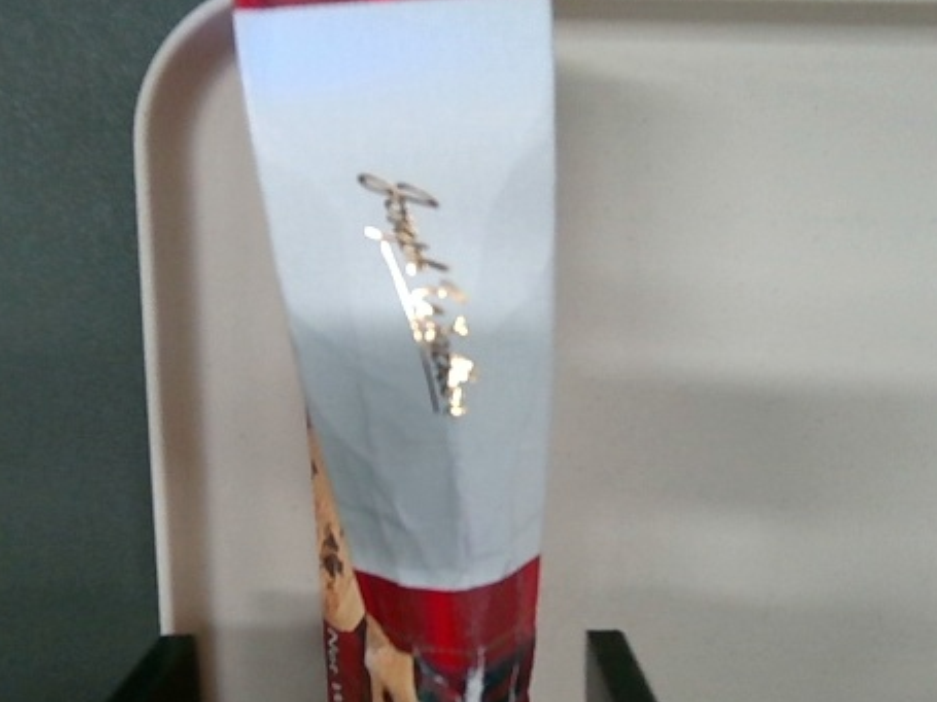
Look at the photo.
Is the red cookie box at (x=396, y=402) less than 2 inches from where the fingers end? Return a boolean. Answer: False
